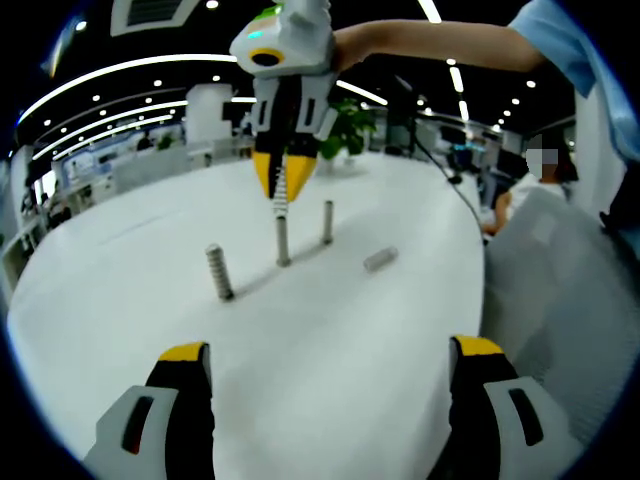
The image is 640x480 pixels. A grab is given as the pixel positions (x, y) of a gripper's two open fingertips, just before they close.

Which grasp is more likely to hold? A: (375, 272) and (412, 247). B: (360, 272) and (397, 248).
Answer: B

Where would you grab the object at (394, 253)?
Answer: [[358, 273], [399, 248]]

